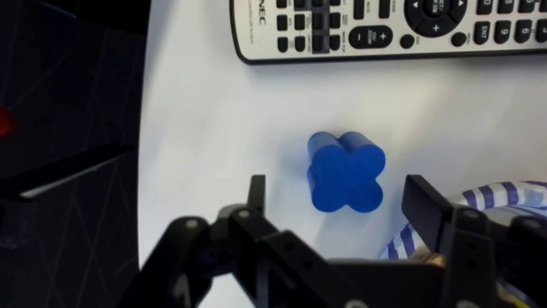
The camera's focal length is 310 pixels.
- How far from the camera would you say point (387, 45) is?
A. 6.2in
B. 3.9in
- A. 6.2in
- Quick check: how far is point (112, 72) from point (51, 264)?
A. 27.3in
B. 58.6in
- A. 27.3in
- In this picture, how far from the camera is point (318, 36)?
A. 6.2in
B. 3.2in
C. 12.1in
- A. 6.2in
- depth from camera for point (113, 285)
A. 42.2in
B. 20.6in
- A. 42.2in
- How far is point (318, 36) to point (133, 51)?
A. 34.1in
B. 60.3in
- A. 34.1in
